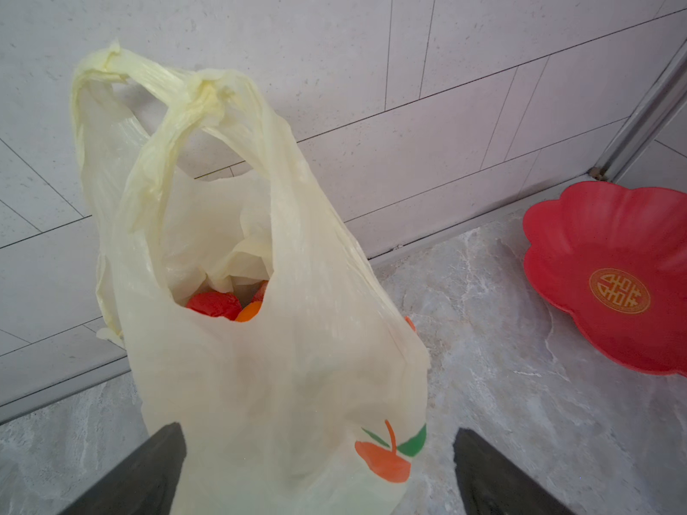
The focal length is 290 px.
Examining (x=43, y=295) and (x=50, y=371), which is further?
(x=50, y=371)

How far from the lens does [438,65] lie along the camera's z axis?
0.27 meters

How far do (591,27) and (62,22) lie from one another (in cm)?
42.5

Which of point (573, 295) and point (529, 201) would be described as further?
point (529, 201)

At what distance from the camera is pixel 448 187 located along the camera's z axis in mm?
389

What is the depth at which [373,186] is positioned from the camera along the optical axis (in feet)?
1.13

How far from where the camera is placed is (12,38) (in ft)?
0.53

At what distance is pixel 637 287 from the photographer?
1.213ft

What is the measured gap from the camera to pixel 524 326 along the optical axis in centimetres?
35.0

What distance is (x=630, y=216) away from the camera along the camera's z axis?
0.40m

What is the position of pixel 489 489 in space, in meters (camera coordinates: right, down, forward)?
(0.037, 0.055, 0.074)

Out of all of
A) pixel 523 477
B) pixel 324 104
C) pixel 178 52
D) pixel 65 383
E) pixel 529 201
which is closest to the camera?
pixel 523 477

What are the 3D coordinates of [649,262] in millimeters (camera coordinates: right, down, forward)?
(373, 7, 382)

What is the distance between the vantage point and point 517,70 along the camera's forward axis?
29.9cm

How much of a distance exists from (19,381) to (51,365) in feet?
0.14

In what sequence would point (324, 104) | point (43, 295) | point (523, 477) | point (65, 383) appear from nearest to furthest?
point (523, 477)
point (324, 104)
point (43, 295)
point (65, 383)

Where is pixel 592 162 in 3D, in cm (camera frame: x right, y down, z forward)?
(35.9, -12.9, 45.1)

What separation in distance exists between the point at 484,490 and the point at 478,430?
0.26 m

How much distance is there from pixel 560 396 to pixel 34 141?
1.680 ft

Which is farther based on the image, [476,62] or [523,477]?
[476,62]

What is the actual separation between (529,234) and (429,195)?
14.2 centimetres

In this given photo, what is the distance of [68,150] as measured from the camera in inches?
8.33

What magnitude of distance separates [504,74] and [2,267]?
1.719 feet
